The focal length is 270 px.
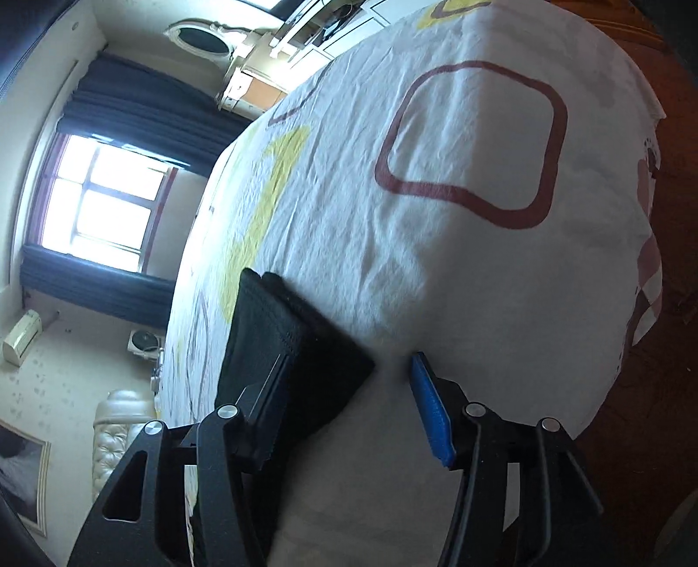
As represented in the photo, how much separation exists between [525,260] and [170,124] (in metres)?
3.281

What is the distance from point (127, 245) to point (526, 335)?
3.653 m

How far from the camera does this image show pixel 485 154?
0.373 feet

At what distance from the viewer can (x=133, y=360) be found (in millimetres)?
2146

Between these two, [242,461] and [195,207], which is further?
[195,207]

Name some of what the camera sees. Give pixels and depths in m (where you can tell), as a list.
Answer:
- sheet (436, 283): 0.121 m
- dark wooden floor (663, 392)
- pants (296, 349)

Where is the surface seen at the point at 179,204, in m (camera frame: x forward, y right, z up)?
(2.497, -1.997, 1.013)

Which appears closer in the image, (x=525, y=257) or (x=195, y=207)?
(x=525, y=257)

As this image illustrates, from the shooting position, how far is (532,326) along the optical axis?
3.52 inches

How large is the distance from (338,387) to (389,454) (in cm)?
4.7

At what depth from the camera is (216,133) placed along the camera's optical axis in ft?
7.533

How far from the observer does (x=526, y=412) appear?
8.1 centimetres

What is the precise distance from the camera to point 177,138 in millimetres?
2065

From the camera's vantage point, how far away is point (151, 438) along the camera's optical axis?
6.2 centimetres

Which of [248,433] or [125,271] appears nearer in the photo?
[248,433]

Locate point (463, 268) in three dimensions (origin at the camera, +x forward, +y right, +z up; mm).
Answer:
(115, 51, 11)

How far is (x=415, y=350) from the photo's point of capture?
4.95 inches
